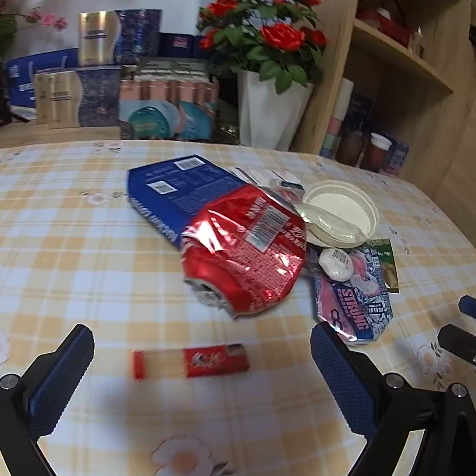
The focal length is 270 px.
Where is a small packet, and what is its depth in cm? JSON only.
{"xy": [356, 307], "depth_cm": 22.0}
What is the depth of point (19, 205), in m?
0.30
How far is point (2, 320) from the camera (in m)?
0.18
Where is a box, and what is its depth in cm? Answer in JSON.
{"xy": [169, 192], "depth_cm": 28.6}
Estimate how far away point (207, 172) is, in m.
0.33
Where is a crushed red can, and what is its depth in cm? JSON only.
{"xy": [244, 246], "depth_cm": 21.9}
